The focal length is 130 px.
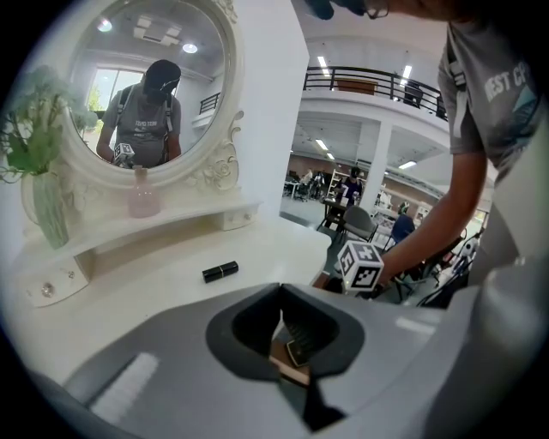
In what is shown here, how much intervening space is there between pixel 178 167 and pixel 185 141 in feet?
0.32

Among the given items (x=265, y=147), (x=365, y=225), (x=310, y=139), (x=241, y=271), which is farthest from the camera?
(x=310, y=139)

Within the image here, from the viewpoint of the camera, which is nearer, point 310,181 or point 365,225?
point 365,225

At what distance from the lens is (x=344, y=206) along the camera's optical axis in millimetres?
2061

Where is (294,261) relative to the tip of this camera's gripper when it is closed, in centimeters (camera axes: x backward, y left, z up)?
(-23.6, -4.1, -6.4)

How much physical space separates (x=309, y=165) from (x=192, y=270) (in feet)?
17.80

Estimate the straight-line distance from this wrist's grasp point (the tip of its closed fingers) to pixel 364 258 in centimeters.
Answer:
18.4

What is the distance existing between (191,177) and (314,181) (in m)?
4.95

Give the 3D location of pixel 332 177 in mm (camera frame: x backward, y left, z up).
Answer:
(-4615, -2136, 1577)

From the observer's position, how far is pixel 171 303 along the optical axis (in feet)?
0.53

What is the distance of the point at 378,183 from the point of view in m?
1.99

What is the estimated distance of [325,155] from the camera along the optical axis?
442.5 cm

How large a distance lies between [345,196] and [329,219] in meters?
0.53

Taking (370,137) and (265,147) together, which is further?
(370,137)

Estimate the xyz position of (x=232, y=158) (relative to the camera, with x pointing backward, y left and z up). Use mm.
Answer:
(-457, 170, 235)

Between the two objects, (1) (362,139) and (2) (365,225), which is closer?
(2) (365,225)

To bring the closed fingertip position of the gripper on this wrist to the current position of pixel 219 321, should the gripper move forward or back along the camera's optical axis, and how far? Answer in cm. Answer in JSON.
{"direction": "back", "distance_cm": 6.1}

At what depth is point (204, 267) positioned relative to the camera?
259mm

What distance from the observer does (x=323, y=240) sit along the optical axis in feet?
1.64

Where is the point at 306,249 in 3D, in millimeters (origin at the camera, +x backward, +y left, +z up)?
(-410, -98, -103)

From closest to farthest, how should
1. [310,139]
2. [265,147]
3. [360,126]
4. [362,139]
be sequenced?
[265,147] → [360,126] → [362,139] → [310,139]

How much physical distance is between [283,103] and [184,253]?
905mm

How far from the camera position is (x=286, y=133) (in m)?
0.79

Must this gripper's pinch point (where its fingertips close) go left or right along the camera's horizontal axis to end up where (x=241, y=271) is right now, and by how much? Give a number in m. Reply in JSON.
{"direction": "left", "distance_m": 0.088}

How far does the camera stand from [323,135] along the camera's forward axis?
12.124 ft

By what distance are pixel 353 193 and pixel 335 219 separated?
25.16 inches

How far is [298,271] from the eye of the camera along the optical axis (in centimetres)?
30.8
